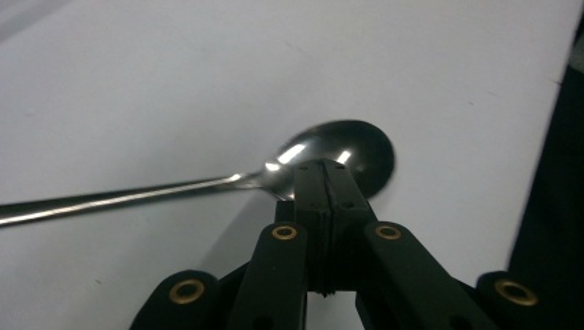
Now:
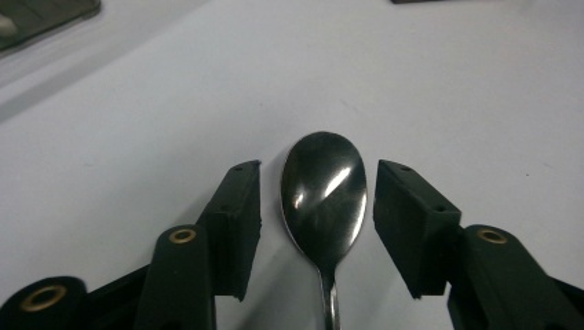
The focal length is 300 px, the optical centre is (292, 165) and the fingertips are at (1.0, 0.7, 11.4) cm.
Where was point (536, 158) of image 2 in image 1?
[481, 87]
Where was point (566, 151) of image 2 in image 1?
[512, 79]
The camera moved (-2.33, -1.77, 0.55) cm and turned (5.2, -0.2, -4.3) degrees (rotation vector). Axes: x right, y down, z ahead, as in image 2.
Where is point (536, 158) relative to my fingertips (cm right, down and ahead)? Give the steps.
Same point in image 1: (481, 87)
Lens distortion: small
Corrected for the turn = (481, 87) rotated by (-5.2, 0.2, 4.3) degrees = (483, 129)
Parallax in x = 483 − 536 = -53 px
Pixels from centre = 483 − 292 = 191 px
Depth = (focal length × move right − pixels from centre × move ahead) / parallax = (300 × (-2.33) − 191 × 0.55) / (-53) = (-699 − 105.05) / (-53) = -804.05 / (-53) = 15.2 cm
Right of the camera = (x − centre x) × depth / focal length = (536 − 292) × 15.2 / 300 = 12.4 cm
Down from the camera = (y − centre y) × depth / focal length = (158 − 165) × 15.2 / 300 = -0.4 cm
From the fingertips = (right, down, depth) − fingertips = (12.4, -0.4, 15.2) − (1.0, 0.7, 11.4) = (11.4, -1.1, 3.8) cm
Between the fingers? no
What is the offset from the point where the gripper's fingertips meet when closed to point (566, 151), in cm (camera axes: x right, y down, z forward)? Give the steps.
Same point in image 1: (512, 79)
Lens distortion: small
Corrected for the turn = (512, 79) rotated by (-5.2, 0.2, 4.3) degrees = (514, 124)
Parallax in x = 514 − 566 = -52 px
Pixels from centre = 514 − 292 = 222 px
Depth = (focal length × move right − pixels from centre × move ahead) / parallax = (300 × (-2.33) − 222 × 0.55) / (-52) = (-699 − 122.1) / (-52) = -821.1 / (-52) = 15.8 cm
Right of the camera ≈ 14.6 cm
Down from the camera ≈ -0.7 cm
From the fingertips = (right, down, depth) − fingertips = (14.6, -0.7, 15.8) − (1.0, 0.7, 11.4) = (13.6, -1.4, 4.4) cm
Between the fingers? no
